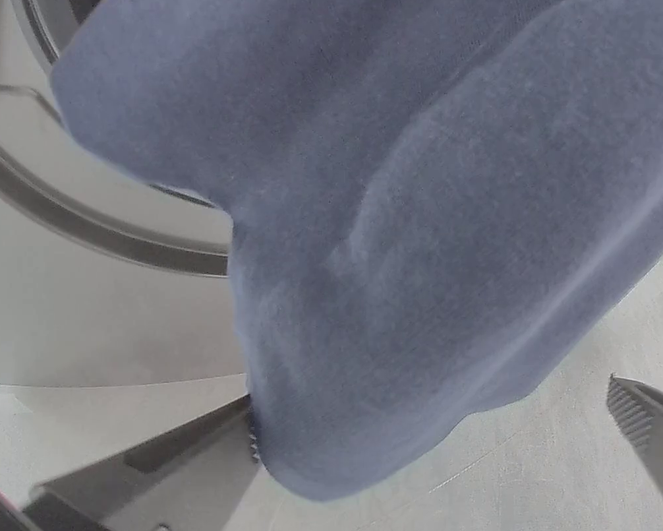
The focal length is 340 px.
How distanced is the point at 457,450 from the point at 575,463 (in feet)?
0.87

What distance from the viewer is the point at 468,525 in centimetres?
39.5

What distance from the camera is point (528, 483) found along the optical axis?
44.8 centimetres

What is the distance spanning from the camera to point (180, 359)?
1.199 feet

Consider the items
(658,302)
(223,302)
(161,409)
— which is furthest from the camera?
(658,302)

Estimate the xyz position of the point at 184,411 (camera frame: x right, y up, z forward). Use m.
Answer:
(-0.179, -0.172, 0.404)

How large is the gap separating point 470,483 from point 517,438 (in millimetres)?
129

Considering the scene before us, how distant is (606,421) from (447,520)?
459 mm

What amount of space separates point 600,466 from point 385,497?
1.488 ft

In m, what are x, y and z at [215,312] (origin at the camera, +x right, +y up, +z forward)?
(-0.100, -0.040, 0.301)

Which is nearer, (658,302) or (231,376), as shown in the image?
(231,376)

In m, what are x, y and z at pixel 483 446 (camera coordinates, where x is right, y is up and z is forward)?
(0.217, -0.295, 0.477)

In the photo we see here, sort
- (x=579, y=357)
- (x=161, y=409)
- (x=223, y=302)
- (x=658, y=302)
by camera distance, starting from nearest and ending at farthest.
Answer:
(x=223, y=302)
(x=161, y=409)
(x=579, y=357)
(x=658, y=302)

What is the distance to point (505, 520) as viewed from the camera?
1.333 feet

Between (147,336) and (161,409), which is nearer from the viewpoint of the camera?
(147,336)

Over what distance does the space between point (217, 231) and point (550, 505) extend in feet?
2.02

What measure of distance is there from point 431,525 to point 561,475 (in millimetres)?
272

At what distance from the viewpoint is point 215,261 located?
24.8cm

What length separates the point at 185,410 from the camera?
0.41 m

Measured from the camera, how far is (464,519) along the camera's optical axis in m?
0.40

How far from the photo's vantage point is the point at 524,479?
1.477 ft

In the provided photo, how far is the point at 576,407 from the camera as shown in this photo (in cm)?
56.3
